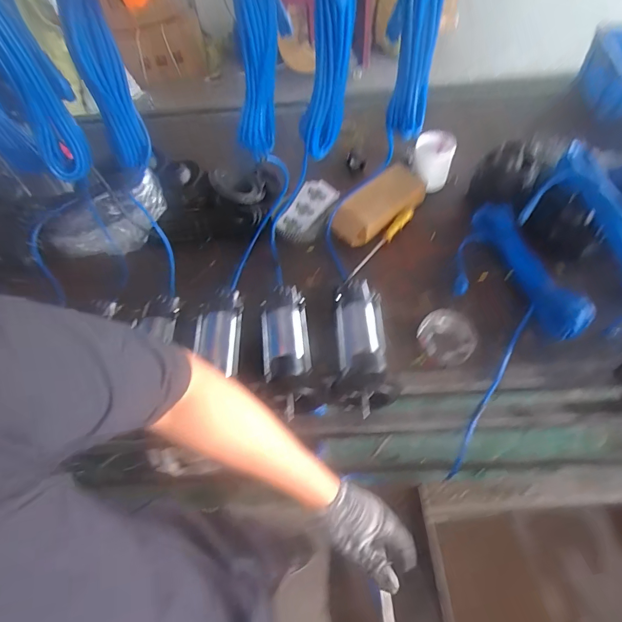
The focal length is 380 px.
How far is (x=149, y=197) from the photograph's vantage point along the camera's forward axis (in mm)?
885

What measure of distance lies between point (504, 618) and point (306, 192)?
903 millimetres

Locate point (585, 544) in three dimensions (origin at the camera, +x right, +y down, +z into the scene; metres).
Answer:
(0.461, 0.392, 0.645)

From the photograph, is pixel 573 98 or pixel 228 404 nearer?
pixel 228 404

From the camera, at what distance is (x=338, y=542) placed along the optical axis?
467 mm

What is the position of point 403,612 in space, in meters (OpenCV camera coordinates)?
(0.126, 0.408, 0.520)

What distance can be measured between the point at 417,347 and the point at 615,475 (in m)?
0.36

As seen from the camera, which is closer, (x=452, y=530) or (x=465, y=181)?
(x=452, y=530)

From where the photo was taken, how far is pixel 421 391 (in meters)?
0.71

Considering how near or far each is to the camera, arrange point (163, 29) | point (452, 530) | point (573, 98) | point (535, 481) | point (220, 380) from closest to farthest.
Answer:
point (220, 380), point (535, 481), point (452, 530), point (573, 98), point (163, 29)

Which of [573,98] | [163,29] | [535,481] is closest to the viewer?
[535,481]

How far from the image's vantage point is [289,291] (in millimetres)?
743

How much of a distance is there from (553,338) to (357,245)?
1.412 feet

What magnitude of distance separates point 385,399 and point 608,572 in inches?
17.61

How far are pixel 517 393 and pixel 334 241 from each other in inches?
18.74

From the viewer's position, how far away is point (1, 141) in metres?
0.65

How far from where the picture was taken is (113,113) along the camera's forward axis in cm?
59.6

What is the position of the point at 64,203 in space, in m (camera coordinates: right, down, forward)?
(-0.567, -0.248, 0.882)

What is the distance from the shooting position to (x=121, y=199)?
0.84m

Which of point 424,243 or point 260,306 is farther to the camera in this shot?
point 424,243

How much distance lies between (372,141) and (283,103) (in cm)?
35.5

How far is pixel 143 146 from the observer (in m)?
0.66

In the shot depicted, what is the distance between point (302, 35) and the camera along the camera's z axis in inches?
94.13
